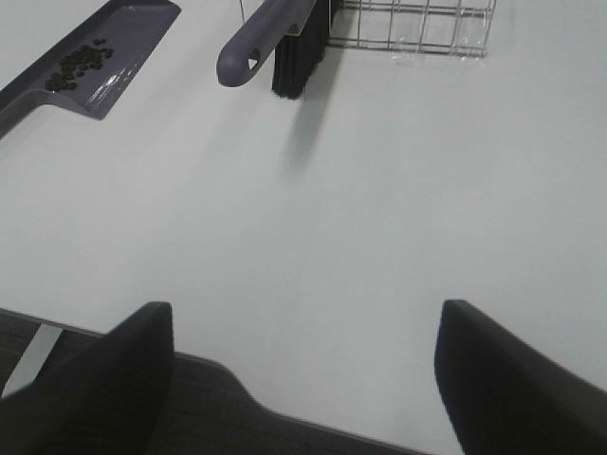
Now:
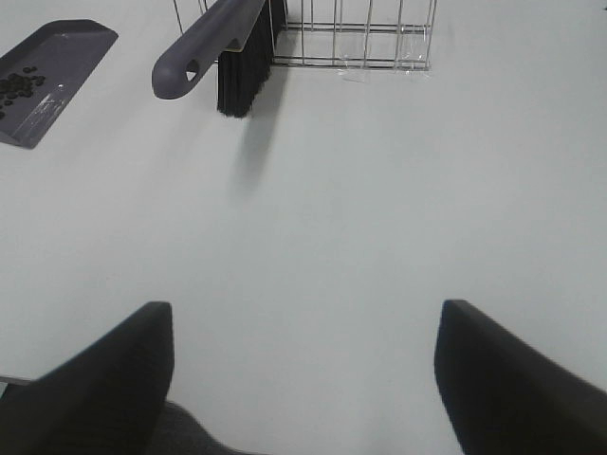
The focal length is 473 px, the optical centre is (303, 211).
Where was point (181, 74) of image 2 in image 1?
[244, 62]
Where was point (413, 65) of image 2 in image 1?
[469, 52]
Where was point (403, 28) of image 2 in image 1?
[463, 11]
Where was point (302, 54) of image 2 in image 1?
[357, 36]
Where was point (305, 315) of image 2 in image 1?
[345, 295]
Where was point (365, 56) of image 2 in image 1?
[421, 40]
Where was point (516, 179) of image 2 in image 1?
[564, 177]
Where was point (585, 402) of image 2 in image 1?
on the gripper
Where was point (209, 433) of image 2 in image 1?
[252, 393]
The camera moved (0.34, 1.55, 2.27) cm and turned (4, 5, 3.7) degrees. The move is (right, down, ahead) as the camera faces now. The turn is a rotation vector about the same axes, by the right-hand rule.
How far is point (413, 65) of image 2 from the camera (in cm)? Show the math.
In image 1: (469, 52)
Lens distortion: small
With the camera's turn undone = (469, 52) rotated by (-4, -5, -3.7) degrees = (412, 83)
Disparity in y = 83 - 65 = 18 px
Pixels from centre = 83 - 211 = -128 px
Depth = (focal length * move down - pixels from centre * move ahead) / disparity = (473 * 1.55 - (-128) * 2.27) / 18 = (733.15 - (-290.56)) / 18 = 1023.71 / 18 = 56.9 cm
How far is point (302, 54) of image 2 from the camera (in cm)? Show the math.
In image 1: (357, 36)
Lens distortion: small
With the camera's turn undone = (357, 36) rotated by (-4, -5, -3.7) degrees = (305, 72)
Disparity in y = 72 - 54 = 18 px
Pixels from centre = 72 - 211 = -139 px
Depth = (focal length * move down - pixels from centre * move ahead) / disparity = (473 * 1.55 - (-139) * 2.27) / 18 = (733.15 - (-315.53)) / 18 = 1048.68 / 18 = 58.3 cm
